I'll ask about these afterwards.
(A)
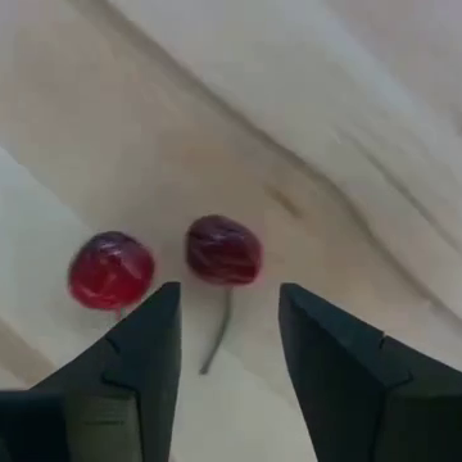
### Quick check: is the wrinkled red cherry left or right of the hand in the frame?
left

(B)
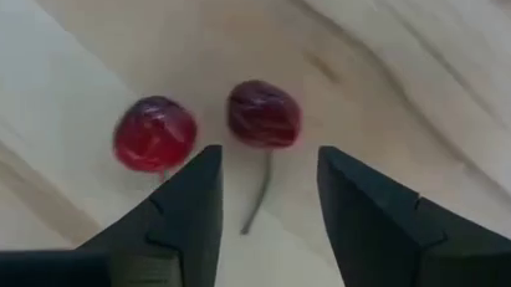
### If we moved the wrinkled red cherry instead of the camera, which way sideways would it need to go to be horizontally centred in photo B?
right

